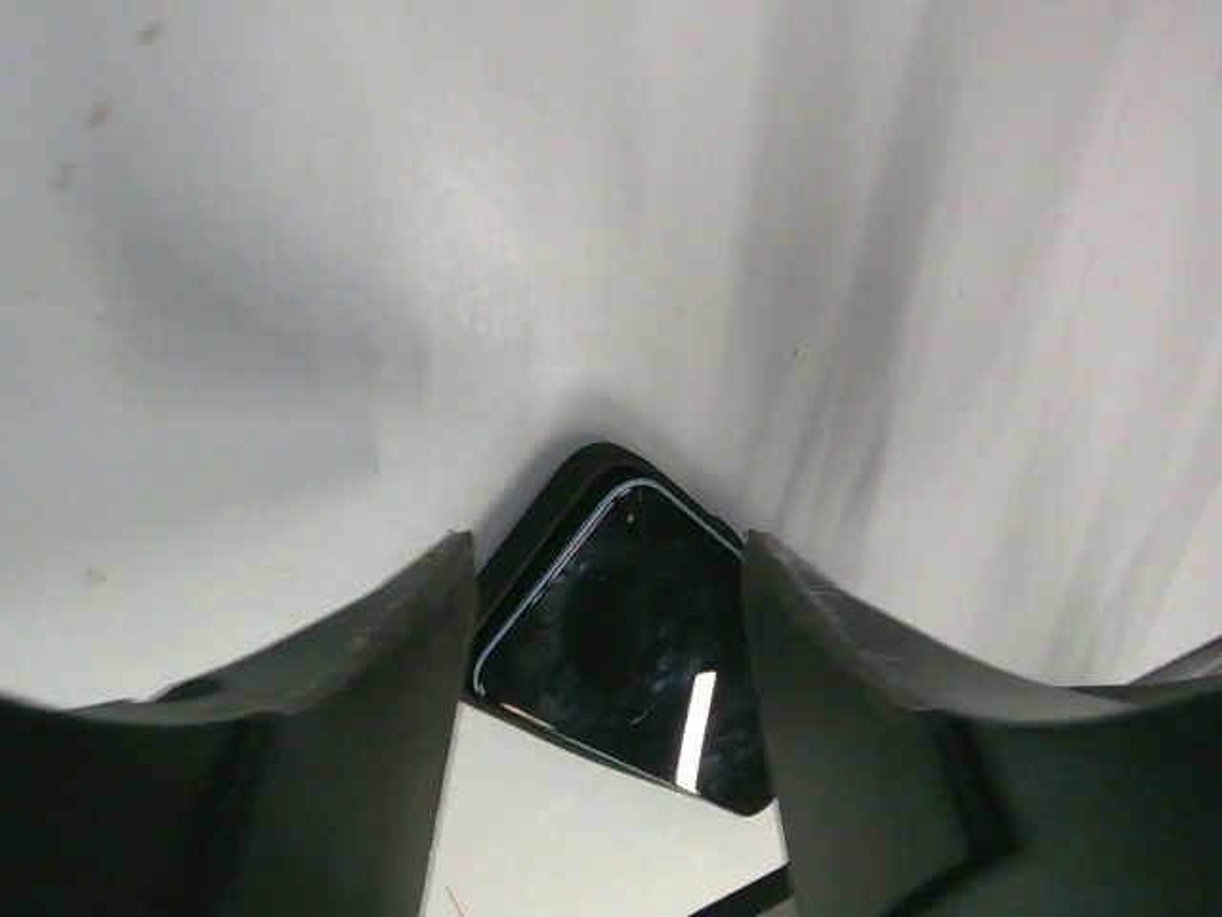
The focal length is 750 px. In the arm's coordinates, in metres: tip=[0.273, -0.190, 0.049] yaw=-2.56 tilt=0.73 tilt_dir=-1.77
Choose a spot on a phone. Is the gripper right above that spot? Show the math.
Phone: at (608, 648)
Spot straight below the gripper: (516, 469)
Gap right in the image ≈ 0.017 m
Gap up in the image ≈ -0.051 m
Image right, in the arm's axes = (cos(yaw), sin(yaw)) = (cos(-2.56), sin(-2.56)) = (-0.836, -0.549)
Image up, in the arm's axes = (-sin(yaw), cos(yaw)) = (0.549, -0.836)
Move = gap right · image right + gap up · image up = 0.017 · (-0.836, -0.549) + (-0.051) · (0.549, -0.836) = (-0.042, 0.033) m
Target = tip + move = (0.273, -0.190) + (-0.042, 0.033) = (0.231, -0.157) m
Length of the move = √((-0.042)² + 0.033²) = 0.053 m
Lined up (within 0.02 m)? 0.053 ≥ 0.02, so no
